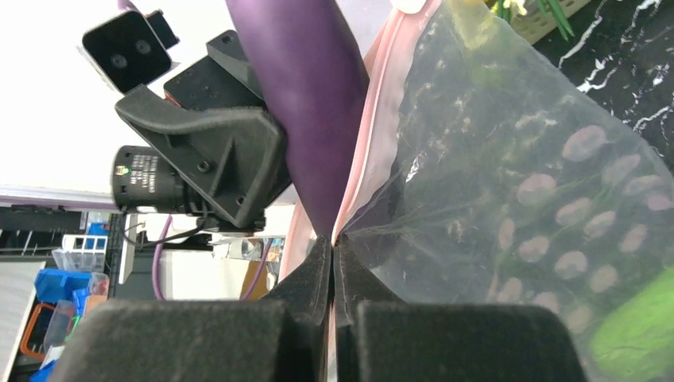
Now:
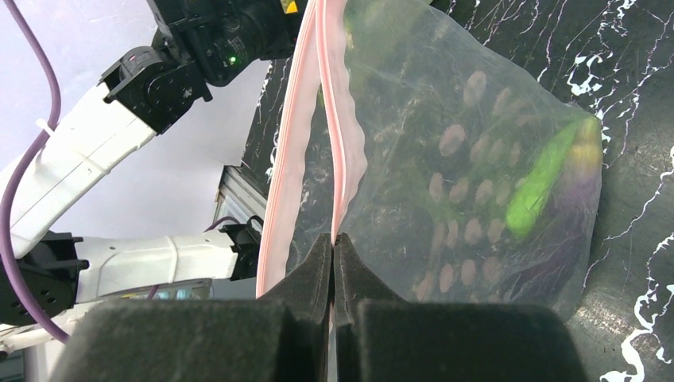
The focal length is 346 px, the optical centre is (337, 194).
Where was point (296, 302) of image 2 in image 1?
on the gripper
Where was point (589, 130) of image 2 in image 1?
out of view
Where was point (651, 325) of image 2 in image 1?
out of view
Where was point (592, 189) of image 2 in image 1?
out of view
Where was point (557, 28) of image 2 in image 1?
out of view
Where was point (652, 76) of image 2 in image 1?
out of view
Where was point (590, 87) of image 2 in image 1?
out of view
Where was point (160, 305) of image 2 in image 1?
on the gripper
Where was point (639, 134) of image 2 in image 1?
out of view
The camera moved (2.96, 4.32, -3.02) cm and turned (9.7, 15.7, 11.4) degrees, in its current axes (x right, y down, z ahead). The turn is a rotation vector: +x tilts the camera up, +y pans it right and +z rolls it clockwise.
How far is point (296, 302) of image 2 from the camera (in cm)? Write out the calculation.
In image 1: it moves with the camera, so can't triangulate
Depth ≈ 7.7 cm
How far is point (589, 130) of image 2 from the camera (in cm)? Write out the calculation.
In image 1: out of view, so can't triangulate
Depth ≈ 32.2 cm
